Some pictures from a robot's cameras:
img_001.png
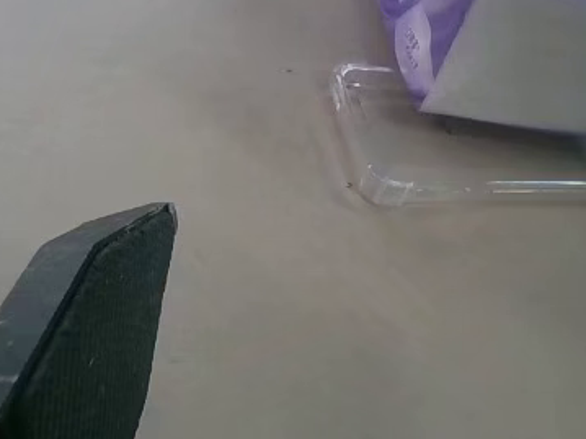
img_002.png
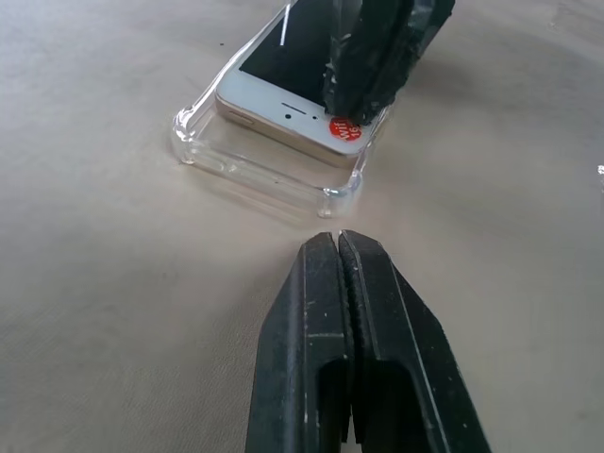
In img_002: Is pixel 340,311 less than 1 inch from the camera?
no
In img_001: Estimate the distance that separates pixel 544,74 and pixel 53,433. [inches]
7.6 inches
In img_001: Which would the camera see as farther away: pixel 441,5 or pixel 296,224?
pixel 441,5
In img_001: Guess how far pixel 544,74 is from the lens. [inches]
8.2 inches
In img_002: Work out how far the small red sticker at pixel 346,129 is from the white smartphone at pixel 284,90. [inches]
1.0 inches
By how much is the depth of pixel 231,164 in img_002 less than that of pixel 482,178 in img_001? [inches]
3.8 inches
